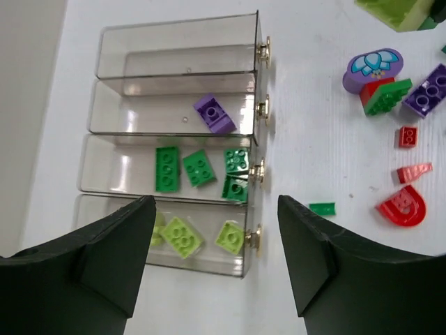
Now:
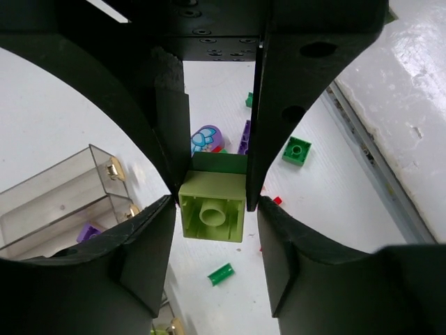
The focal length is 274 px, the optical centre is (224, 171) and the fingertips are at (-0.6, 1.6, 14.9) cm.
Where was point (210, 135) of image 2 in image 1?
[388, 61]
